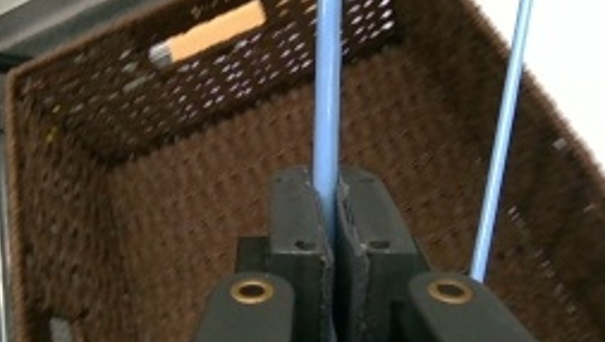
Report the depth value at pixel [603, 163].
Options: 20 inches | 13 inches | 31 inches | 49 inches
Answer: 13 inches
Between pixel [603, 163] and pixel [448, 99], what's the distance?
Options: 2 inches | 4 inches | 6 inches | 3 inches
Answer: 4 inches
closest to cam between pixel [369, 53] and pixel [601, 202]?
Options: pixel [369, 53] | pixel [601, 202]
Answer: pixel [601, 202]
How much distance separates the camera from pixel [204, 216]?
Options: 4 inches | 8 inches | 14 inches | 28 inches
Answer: 14 inches
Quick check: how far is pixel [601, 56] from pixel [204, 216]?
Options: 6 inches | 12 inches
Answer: 12 inches
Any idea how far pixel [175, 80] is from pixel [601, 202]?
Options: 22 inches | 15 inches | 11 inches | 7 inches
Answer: 11 inches
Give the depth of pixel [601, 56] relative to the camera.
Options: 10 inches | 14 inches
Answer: 14 inches
